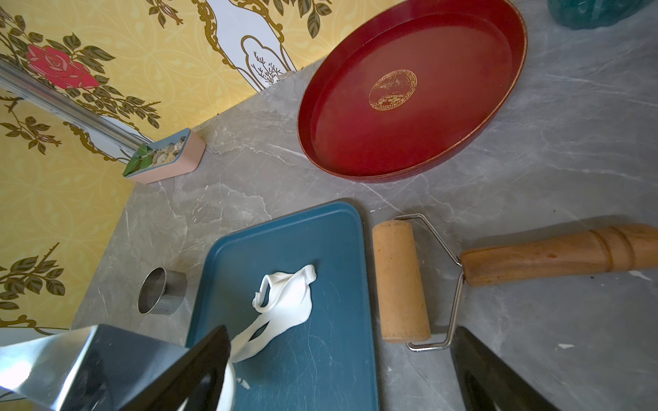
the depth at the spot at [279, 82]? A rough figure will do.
52 centimeters
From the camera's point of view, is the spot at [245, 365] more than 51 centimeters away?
no
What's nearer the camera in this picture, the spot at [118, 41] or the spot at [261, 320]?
the spot at [261, 320]
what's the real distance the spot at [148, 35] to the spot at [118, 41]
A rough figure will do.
8 centimeters
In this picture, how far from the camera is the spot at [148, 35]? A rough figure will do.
48 centimeters
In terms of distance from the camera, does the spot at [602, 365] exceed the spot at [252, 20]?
no
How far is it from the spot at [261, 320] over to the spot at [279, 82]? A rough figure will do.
46 centimeters
